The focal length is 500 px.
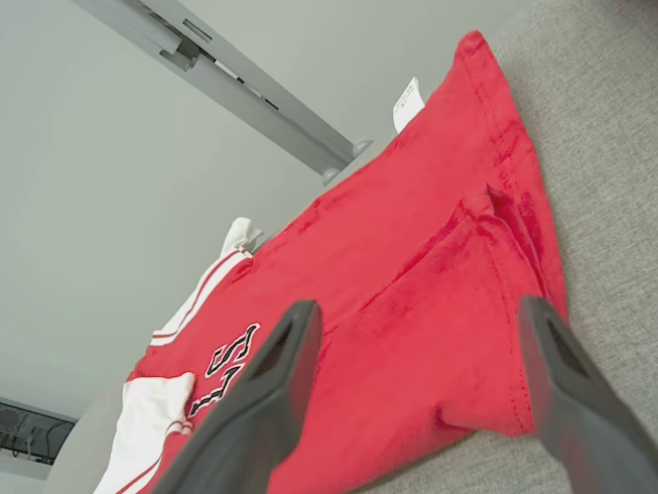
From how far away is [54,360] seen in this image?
1160 mm

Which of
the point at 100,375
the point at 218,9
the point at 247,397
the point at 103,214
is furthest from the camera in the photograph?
the point at 100,375

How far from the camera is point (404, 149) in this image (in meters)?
0.317

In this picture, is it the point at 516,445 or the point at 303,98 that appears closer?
the point at 516,445

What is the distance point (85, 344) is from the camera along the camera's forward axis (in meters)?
1.117

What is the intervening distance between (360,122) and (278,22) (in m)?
0.169

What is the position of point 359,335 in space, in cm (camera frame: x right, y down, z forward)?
(1.6, 4.5, 25.2)

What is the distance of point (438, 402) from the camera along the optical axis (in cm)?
18.5

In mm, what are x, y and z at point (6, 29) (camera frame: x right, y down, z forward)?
(-390, -264, 667)

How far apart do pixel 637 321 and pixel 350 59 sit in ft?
1.914

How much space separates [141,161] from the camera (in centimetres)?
79.4

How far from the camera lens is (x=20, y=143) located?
78.0cm

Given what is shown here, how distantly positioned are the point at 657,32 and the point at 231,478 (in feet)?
0.815

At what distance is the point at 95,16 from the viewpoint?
650mm

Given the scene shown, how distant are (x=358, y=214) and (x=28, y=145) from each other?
0.648 metres

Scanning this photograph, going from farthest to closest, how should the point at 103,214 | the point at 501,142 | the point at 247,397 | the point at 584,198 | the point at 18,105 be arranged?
the point at 103,214, the point at 18,105, the point at 501,142, the point at 584,198, the point at 247,397

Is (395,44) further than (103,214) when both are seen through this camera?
No

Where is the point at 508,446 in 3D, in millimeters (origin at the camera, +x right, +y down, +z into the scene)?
(62, 70, 164)

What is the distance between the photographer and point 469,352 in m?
0.190

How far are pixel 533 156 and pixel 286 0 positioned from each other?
491 millimetres

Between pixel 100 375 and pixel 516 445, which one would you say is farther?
pixel 100 375

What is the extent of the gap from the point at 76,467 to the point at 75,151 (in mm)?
449

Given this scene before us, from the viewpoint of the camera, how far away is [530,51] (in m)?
0.286
